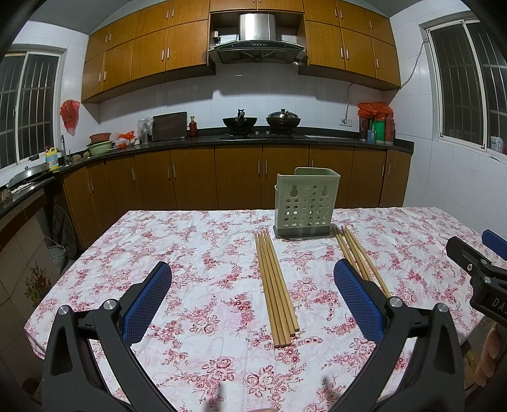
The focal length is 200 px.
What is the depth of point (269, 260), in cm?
35.2
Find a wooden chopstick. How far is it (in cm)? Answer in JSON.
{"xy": [293, 325], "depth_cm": 22.1}
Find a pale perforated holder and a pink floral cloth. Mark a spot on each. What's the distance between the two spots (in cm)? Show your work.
Pale perforated holder: at (305, 195), depth: about 39.1 cm
Pink floral cloth: at (206, 351), depth: about 18.3 cm
Offset across the image: about 25.5 cm
Depth offset = 39.1 - 18.3 = 20.8 cm
Distance = sqrt(offset across the image^2 + depth offset^2) = sqrt(25.5^2 + 20.8^2) = 32.9 cm
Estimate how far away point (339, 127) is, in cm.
194.4
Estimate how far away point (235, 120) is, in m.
1.556
